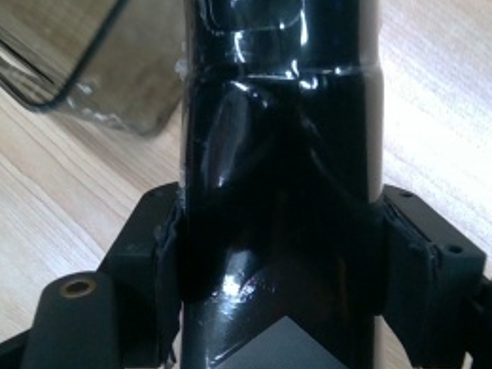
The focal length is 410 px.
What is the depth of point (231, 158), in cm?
7.5
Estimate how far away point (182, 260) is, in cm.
8.3
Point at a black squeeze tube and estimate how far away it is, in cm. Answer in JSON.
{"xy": [282, 176], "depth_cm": 7.4}
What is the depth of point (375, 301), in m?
0.08
